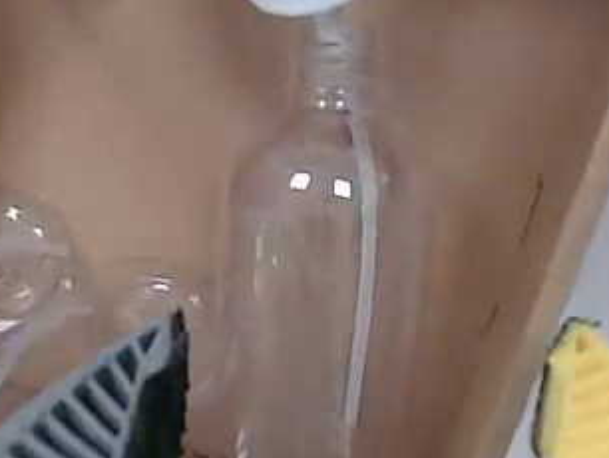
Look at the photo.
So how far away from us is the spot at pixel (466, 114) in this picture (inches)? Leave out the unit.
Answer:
7.3
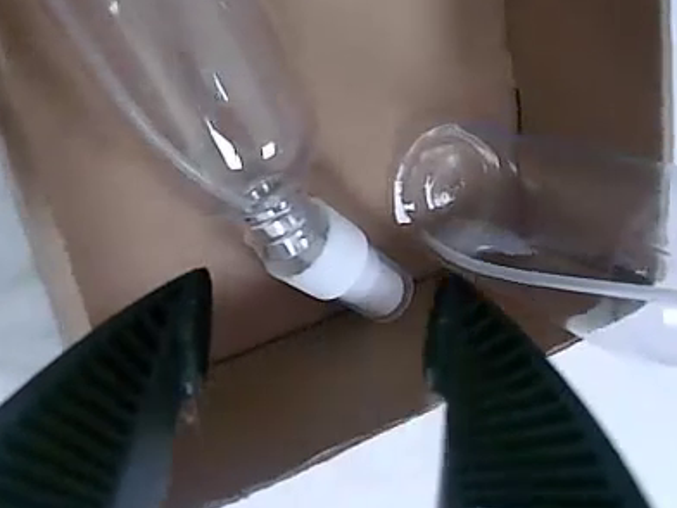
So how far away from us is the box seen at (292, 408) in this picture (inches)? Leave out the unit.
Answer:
8.6
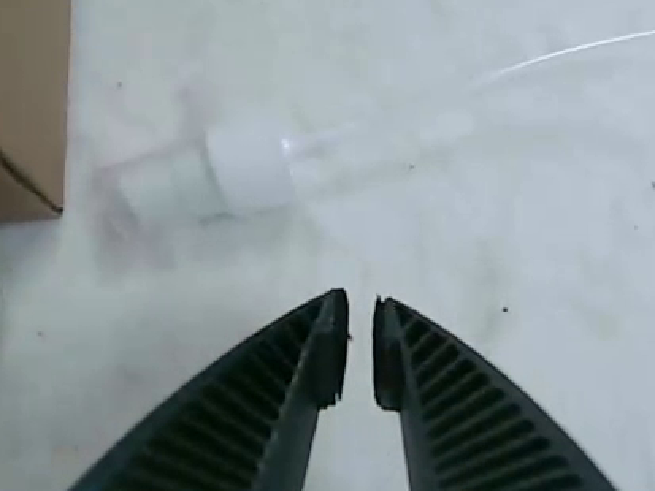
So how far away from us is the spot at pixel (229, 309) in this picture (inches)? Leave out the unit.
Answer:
7.2
